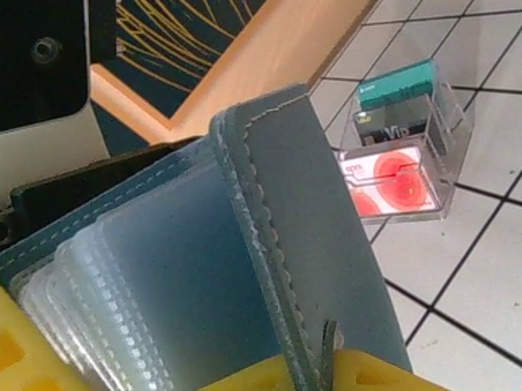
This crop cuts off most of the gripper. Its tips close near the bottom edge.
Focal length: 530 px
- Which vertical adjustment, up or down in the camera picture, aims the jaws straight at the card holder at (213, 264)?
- Up
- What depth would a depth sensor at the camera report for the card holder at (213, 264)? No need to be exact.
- 100 millimetres
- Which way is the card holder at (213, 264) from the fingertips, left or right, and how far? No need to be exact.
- Left 19 millimetres
